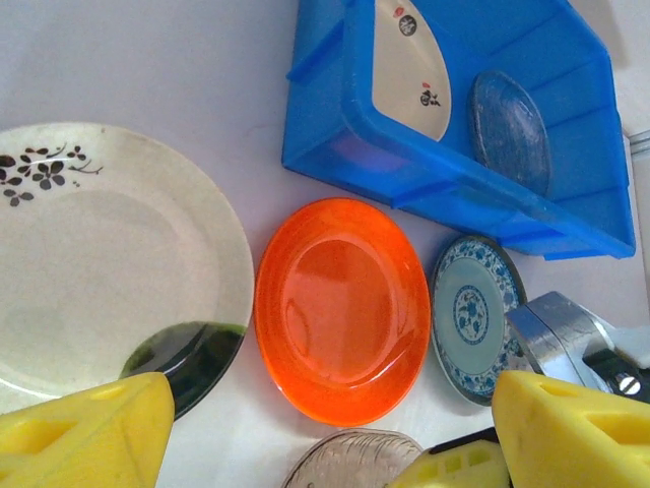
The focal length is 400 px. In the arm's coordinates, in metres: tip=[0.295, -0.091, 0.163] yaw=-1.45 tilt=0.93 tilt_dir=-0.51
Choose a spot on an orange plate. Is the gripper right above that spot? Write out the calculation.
Orange plate: at (339, 305)
Going straight down, the gripper lands at: (164, 370)
Error right in the image ≈ 0.112 m
Error up in the image ≈ 0.039 m
Image right, in the arm's axes = (cos(yaw), sin(yaw)) = (cos(-1.45), sin(-1.45)) = (0.121, -0.993)
Image up, in the arm's axes = (-sin(yaw), cos(yaw)) = (0.993, 0.121)
Move = error right * image right + error up * image up = 0.112 * (0.121, -0.993) + 0.039 * (0.993, 0.121) = (0.052, -0.106) m
Goal = tip + move = (0.295, -0.091) + (0.052, -0.106) = (0.347, -0.197) m
Length of the move = sqrt(0.052^2 + (-0.106)^2) = 0.118 m
Lined up (within 0.02 m)? 0.118 >= 0.02, so no
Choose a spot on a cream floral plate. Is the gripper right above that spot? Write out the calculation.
Cream floral plate: at (112, 264)
Going straight down, the gripper lands at: (164, 370)
Error right in the image ≈ -0.029 m
Error up in the image ≈ 0.052 m
Image right, in the arm's axes = (cos(yaw), sin(yaw)) = (cos(-1.45), sin(-1.45)) = (0.121, -0.993)
Image up, in the arm's axes = (-sin(yaw), cos(yaw)) = (0.993, 0.121)
Move = error right * image right + error up * image up = -0.029 * (0.121, -0.993) + 0.052 * (0.993, 0.121) = (0.048, 0.035) m
Goal = tip + move = (0.295, -0.091) + (0.048, 0.035) = (0.343, -0.056) m
Length of the move = sqrt(0.048^2 + 0.035^2) = 0.059 m
Lined up (within 0.02 m)? 0.059 >= 0.02, so no
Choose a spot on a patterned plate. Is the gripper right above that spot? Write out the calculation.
Patterned plate: at (471, 315)
Going straight down, the gripper lands at: (164, 370)
Error right in the image ≈ 0.267 m
Error up in the image ≈ 0.037 m
Image right, in the arm's axes = (cos(yaw), sin(yaw)) = (cos(-1.45), sin(-1.45)) = (0.121, -0.993)
Image up, in the arm's axes = (-sin(yaw), cos(yaw)) = (0.993, 0.121)
Move = error right * image right + error up * image up = 0.267 * (0.121, -0.993) + 0.037 * (0.993, 0.121) = (0.069, -0.261) m
Goal = tip + move = (0.295, -0.091) + (0.069, -0.261) = (0.364, -0.352) m
Length of the move = sqrt(0.069^2 + (-0.261)^2) = 0.270 m
Lined up (within 0.02 m)? 0.270 >= 0.02, so no
